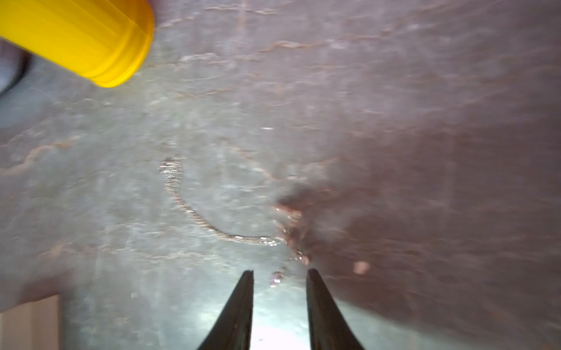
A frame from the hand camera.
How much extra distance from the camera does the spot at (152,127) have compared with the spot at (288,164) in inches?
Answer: 1.6 inches
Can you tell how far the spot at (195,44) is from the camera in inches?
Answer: 6.5 inches
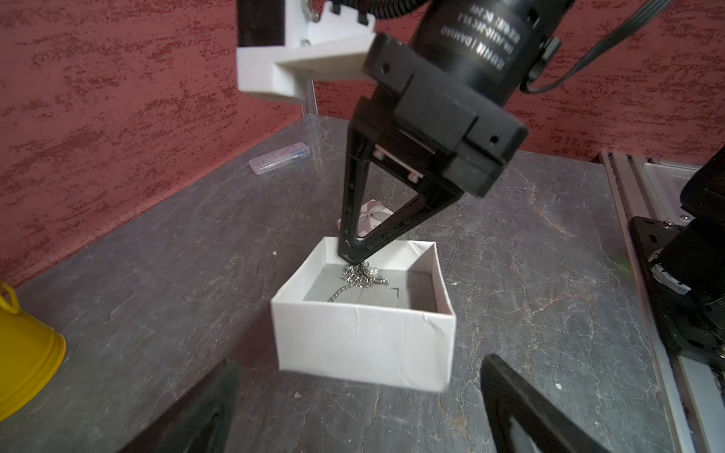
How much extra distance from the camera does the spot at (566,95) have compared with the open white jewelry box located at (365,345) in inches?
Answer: 15.0 inches
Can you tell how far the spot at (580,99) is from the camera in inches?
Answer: 19.1 inches
